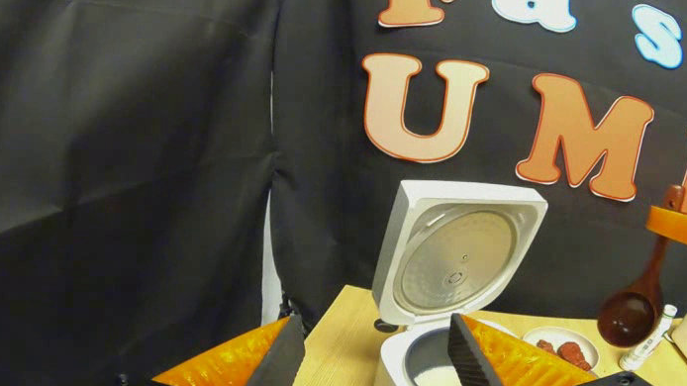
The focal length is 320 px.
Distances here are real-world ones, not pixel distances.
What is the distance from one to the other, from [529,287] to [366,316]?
0.46 meters

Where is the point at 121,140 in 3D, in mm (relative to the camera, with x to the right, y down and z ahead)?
(-434, -114, 496)

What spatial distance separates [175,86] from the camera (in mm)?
593

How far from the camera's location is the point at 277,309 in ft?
3.56

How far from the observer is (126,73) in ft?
1.53

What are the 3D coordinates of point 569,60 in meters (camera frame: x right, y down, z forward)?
(0.566, -0.388, 0.588)

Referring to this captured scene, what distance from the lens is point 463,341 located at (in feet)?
0.38

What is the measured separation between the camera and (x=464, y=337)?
117 mm

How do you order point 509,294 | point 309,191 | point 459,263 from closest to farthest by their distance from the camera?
point 459,263, point 509,294, point 309,191

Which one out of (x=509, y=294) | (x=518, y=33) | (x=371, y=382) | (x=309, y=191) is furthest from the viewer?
(x=309, y=191)

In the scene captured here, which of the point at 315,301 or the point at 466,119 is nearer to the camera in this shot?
the point at 466,119

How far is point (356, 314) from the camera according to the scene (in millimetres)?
692

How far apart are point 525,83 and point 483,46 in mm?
153

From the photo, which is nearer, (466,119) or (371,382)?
(371,382)

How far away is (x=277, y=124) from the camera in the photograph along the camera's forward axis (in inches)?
36.57

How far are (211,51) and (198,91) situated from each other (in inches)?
4.75

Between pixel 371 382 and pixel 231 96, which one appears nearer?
pixel 371 382

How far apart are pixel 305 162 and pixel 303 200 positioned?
0.437 feet

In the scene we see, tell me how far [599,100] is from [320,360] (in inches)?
36.79

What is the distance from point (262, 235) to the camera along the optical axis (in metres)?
0.99

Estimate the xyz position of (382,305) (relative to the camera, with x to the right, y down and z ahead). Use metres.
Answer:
(0.048, 0.164, 0.381)

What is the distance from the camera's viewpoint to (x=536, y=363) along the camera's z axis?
8.4 cm

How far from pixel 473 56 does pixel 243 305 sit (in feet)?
3.48
